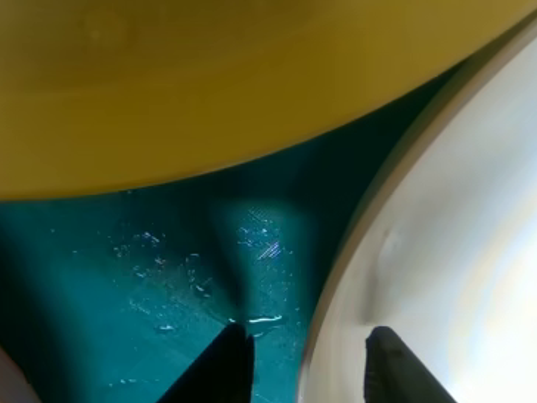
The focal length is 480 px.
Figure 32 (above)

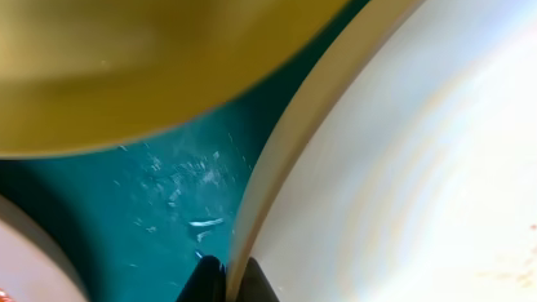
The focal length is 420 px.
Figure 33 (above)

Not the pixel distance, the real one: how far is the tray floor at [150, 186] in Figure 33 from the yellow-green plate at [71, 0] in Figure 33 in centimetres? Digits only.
6.1
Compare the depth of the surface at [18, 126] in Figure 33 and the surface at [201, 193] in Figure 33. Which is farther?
surface at [201, 193] in Figure 33
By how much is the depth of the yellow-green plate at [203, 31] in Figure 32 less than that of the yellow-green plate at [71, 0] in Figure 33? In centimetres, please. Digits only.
2.9
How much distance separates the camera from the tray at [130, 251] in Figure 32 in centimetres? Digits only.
9.4
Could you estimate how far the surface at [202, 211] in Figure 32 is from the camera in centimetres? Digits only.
9.0
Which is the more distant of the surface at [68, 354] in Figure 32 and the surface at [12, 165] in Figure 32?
surface at [68, 354] in Figure 32
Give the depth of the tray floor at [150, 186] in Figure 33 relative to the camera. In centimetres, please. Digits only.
13.3
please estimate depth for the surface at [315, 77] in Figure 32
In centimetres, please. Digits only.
7.3
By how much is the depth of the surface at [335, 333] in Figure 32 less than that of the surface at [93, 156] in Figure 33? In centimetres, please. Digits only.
2.1
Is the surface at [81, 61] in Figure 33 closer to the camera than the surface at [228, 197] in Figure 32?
nope
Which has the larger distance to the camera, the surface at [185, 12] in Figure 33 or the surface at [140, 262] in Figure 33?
surface at [140, 262] in Figure 33
